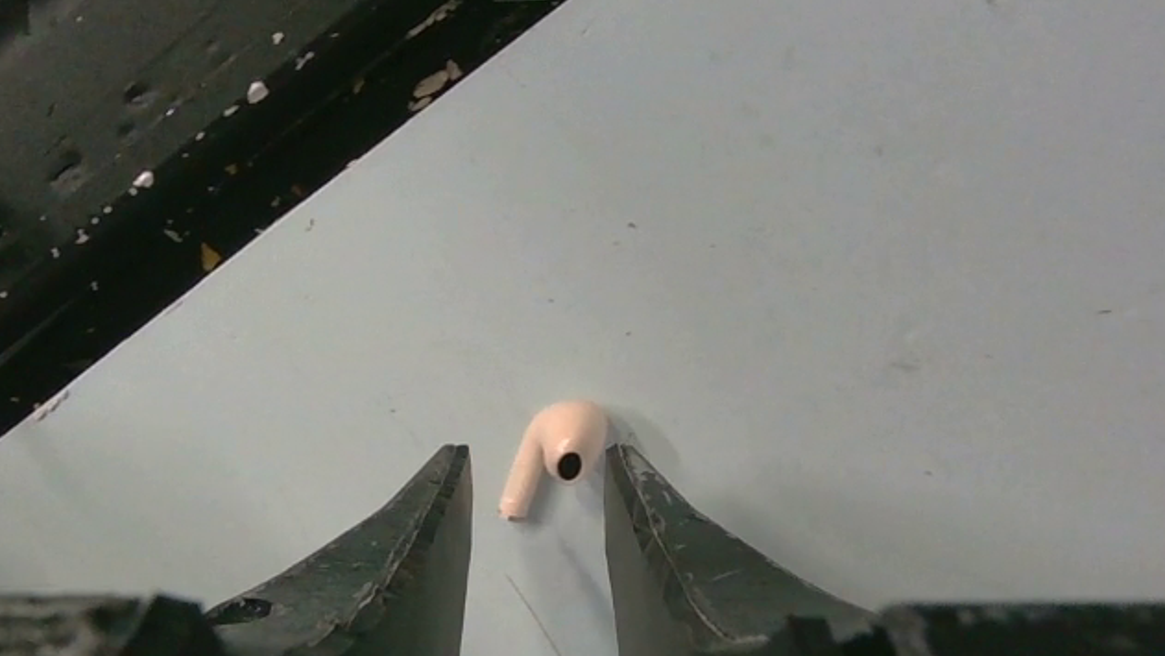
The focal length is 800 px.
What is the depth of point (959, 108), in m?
0.15
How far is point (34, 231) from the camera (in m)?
0.18
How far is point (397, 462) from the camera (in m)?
0.18
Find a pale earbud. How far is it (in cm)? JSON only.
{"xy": [562, 440], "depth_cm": 16.4}
